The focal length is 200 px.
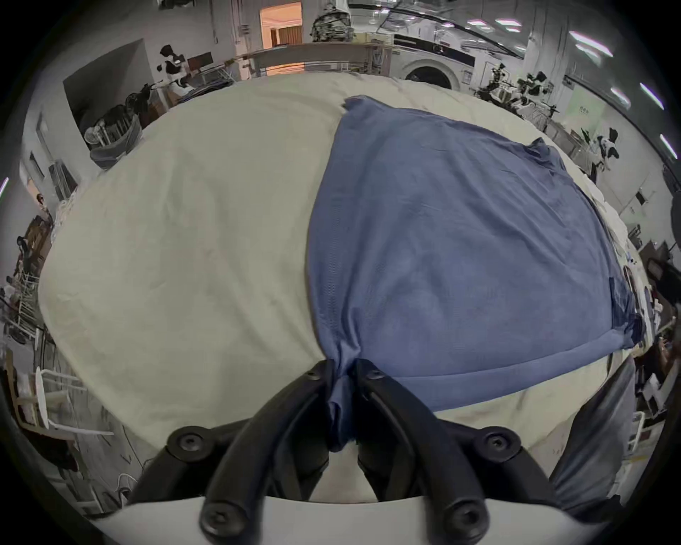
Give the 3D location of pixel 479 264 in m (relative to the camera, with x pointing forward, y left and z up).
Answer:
(0.184, -0.148, 0.009)

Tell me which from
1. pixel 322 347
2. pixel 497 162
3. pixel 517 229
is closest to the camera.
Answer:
pixel 322 347

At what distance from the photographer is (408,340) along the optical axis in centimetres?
15.3

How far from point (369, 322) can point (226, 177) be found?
0.20 m

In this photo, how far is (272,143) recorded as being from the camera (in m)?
0.21

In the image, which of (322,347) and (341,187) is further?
(341,187)

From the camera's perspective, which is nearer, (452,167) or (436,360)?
(436,360)

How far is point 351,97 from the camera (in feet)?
0.90

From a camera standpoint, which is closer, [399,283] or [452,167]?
[399,283]

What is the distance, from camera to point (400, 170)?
0.21m

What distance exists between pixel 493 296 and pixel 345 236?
166mm

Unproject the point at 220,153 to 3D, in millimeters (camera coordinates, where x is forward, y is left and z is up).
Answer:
(203, 156, 156)

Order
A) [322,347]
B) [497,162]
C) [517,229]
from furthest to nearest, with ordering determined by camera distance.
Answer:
[497,162]
[517,229]
[322,347]

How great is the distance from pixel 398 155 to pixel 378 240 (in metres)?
0.13

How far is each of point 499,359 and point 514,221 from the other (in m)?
0.18

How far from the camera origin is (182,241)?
0.474ft

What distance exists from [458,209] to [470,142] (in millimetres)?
191

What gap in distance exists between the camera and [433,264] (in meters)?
0.18

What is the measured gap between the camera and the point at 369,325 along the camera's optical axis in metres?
0.15

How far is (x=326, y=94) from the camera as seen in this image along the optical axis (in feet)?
1.03

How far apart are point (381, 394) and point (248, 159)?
251 millimetres

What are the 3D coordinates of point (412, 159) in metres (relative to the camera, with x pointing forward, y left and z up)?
(0.222, -0.091, 0.144)

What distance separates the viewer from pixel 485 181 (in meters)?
0.22
